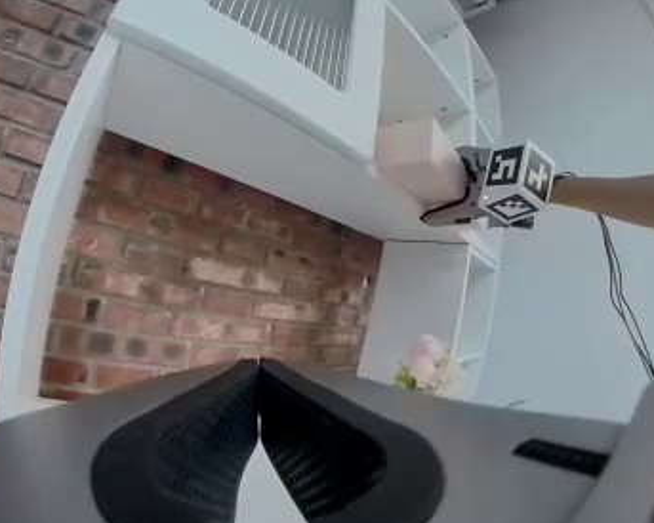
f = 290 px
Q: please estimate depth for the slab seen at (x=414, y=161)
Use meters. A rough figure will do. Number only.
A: 0.35
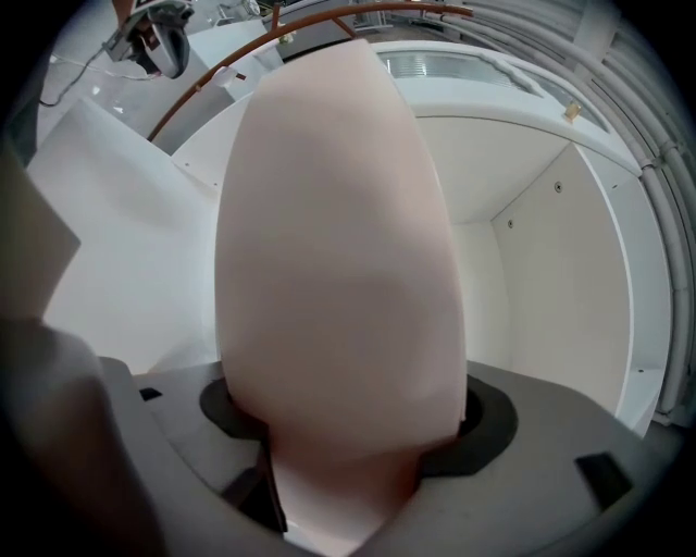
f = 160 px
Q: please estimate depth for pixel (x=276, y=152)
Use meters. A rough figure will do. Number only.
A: 0.07
